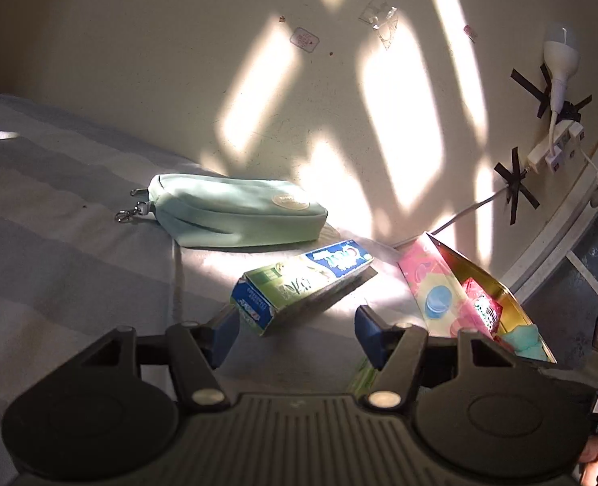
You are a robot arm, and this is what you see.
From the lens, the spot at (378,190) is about 18.4 in away.
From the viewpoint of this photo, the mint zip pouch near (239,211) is 10.6 in away.
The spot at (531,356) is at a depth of 14.7 in.
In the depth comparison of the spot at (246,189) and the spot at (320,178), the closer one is the spot at (246,189).
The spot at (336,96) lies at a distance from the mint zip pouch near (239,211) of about 8.6 in.
